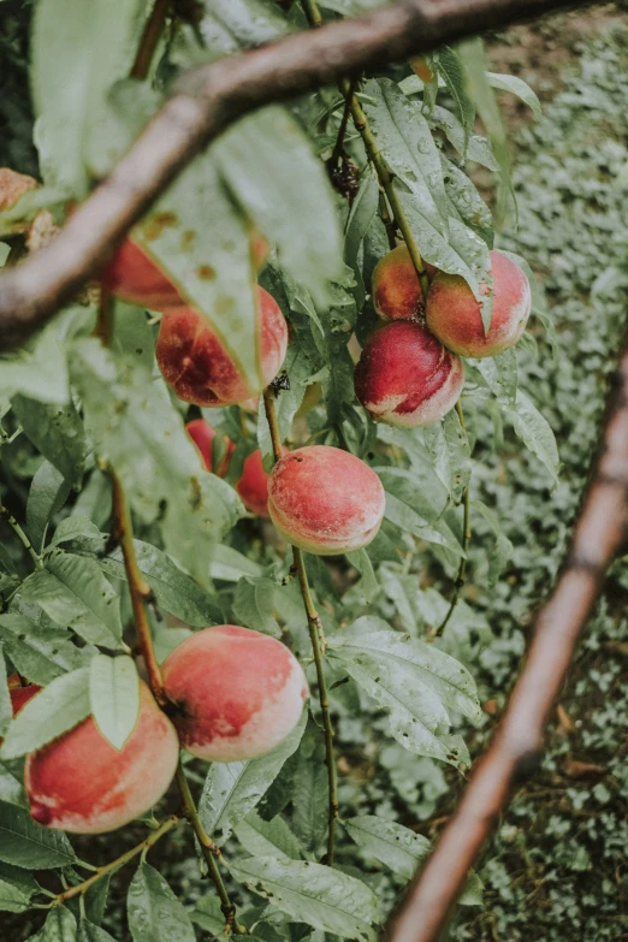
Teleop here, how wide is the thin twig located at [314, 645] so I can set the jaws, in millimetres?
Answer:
roughly 4 mm
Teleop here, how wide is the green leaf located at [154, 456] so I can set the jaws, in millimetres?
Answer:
roughly 28 mm
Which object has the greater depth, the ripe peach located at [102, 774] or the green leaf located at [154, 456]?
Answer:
That would be the ripe peach.
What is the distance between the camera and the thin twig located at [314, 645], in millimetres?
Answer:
Somewhere near 637 mm.
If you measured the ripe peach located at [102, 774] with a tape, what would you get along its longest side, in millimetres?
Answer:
Roughly 67 mm.
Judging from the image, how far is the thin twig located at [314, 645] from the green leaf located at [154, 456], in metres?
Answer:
It comes to 0.271 m.
